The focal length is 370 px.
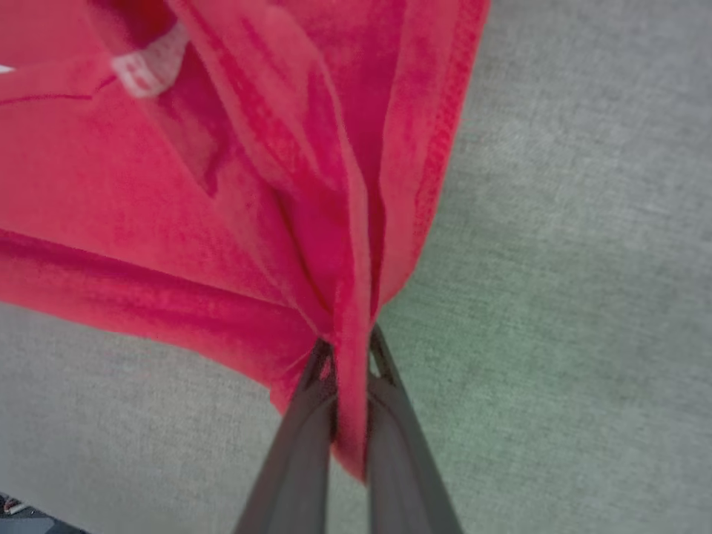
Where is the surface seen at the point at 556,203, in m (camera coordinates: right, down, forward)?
(0.056, -0.018, 0.105)

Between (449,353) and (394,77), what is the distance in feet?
0.27

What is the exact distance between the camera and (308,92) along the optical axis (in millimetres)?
101

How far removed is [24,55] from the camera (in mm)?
112

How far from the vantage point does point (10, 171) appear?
0.388ft

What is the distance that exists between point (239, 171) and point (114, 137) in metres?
0.05

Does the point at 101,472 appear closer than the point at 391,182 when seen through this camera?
No

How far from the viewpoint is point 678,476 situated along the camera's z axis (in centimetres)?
11.4

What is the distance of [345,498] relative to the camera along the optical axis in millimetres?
131

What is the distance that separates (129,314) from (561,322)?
5.41 inches

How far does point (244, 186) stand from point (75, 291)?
74mm

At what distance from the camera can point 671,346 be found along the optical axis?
0.356 ft

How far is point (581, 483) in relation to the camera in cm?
11.9

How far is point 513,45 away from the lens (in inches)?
3.97

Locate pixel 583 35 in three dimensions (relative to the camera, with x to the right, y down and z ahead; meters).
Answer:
(0.061, -0.062, 0.099)

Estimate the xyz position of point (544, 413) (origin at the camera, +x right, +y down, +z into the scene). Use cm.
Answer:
(5.8, 4.5, 11.6)

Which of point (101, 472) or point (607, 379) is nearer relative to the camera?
point (607, 379)

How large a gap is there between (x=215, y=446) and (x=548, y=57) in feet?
0.54

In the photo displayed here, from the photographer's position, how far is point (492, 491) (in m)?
0.12

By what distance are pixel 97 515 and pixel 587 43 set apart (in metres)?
0.26
